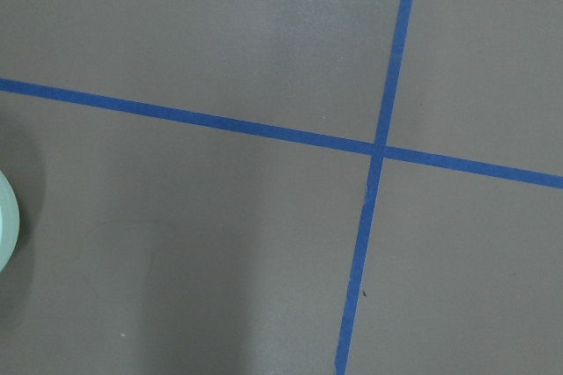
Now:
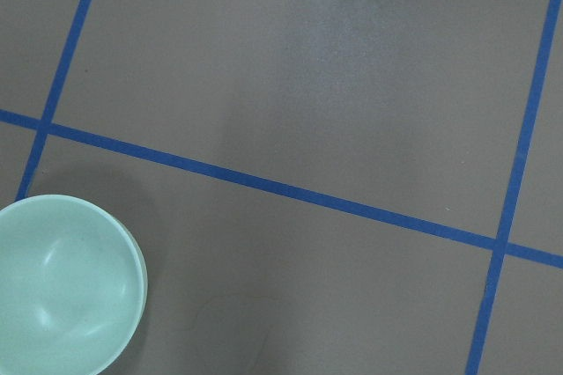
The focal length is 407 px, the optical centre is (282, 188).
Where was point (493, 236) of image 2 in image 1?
[372, 141]
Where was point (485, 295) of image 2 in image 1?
[366, 200]
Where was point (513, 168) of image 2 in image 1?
[388, 71]
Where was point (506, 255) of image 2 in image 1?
[384, 159]
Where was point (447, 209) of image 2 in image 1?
[324, 117]
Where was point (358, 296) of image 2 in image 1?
[240, 211]
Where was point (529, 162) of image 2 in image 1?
[405, 63]
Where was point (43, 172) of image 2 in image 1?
out of view
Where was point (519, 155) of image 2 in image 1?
[394, 57]
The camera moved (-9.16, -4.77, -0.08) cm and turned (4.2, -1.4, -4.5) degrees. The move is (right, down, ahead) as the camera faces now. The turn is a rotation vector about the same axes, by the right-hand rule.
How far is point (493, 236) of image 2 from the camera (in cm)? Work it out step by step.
Match in image 1: (372, 141)
Lens distortion: small
With the camera's turn undone = (372, 141) rotated by (-4.2, 1.4, 4.5) degrees = (384, 178)
Disparity in x = 384 - 493 = -109 px
Pixels from centre = 384 - 282 = 102 px
Depth = (focal length * move right - pixels from centre * move ahead) / disparity = (407 * (-9.16) - 102 * (-0.08)) / (-109) = (-3728.12 - (-8.16)) / (-109) = -3719.96 / (-109) = 34.1 cm
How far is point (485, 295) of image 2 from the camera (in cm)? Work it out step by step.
Match in image 1: (366, 200)
Lens distortion: small
With the camera's turn undone = (366, 200) rotated by (-4.2, 1.4, 4.5) degrees = (375, 237)
Disparity in x = 375 - 485 = -110 px
Pixels from centre = 375 - 282 = 93 px
Depth = (focal length * move right - pixels from centre * move ahead) / disparity = (407 * (-9.16) - 93 * (-0.08)) / (-110) = (-3728.12 - (-7.44)) / (-110) = -3720.68 / (-110) = 33.8 cm
